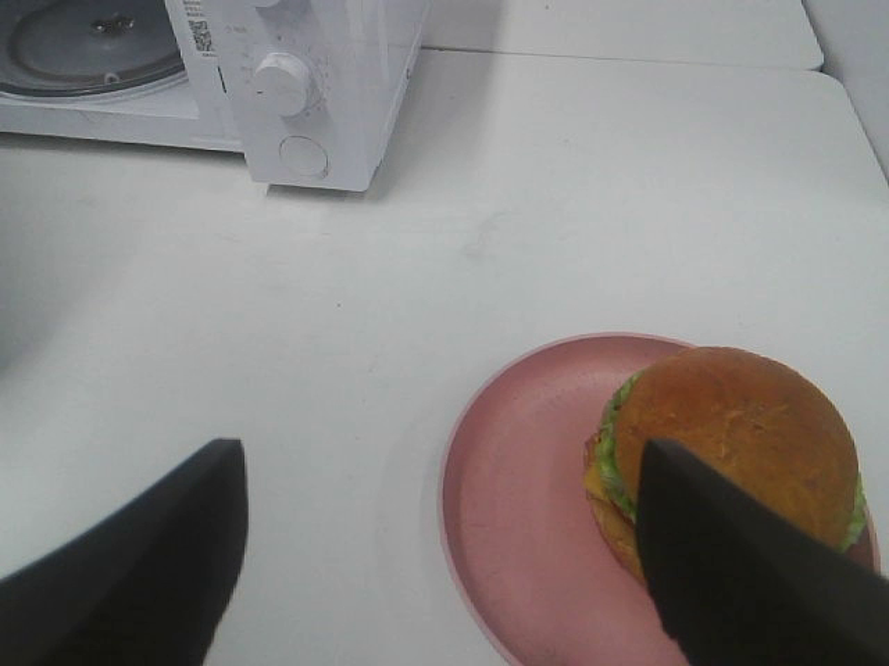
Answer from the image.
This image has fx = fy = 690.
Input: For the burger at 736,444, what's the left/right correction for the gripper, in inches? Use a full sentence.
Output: The lateral move that lines the hand up with the burger at 736,444 is 4.8 in right.
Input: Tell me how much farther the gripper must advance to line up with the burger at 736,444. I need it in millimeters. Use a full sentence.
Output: Only counting the approach direction, the burger at 736,444 is forward of the fingertip plane by 143 mm.
